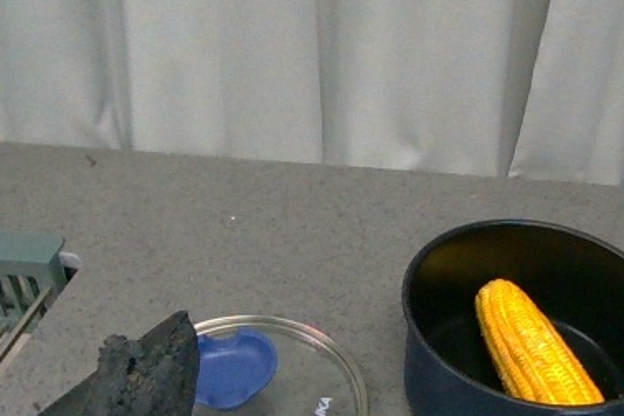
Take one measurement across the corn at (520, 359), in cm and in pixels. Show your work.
True size ≈ 4.5 cm
Opposite edges: (499, 375), (556, 334)
Size in pixels = √((556 - 499)² + (375 - 334)²) = 70 px
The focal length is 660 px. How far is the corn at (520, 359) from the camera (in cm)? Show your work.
Depth = focal length · true size / size in pixels = 660 · 4.5 / 70 = 42.4 cm
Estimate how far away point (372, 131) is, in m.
0.695
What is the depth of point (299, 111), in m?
0.673
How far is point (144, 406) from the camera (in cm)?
8.0
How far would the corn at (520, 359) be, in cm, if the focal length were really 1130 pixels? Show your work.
Depth = focal length · true size / size in pixels = 1130 · 4.5 / 70 = 72.6 cm
